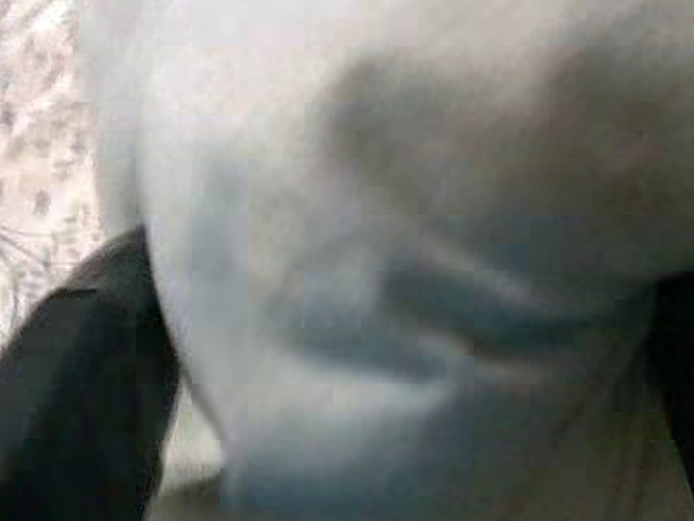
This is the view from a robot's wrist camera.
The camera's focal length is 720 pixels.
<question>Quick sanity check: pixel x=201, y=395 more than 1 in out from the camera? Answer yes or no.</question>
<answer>yes</answer>
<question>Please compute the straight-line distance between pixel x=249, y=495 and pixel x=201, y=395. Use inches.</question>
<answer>0.5</answer>
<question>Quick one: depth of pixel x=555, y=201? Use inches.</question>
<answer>2.4</answer>
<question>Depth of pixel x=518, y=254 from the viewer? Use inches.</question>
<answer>2.5</answer>
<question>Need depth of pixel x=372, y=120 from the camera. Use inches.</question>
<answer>2.4</answer>
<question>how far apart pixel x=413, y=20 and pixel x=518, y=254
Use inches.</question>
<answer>0.9</answer>
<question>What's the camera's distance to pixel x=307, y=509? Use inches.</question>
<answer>2.9</answer>
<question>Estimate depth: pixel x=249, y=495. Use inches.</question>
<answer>3.0</answer>
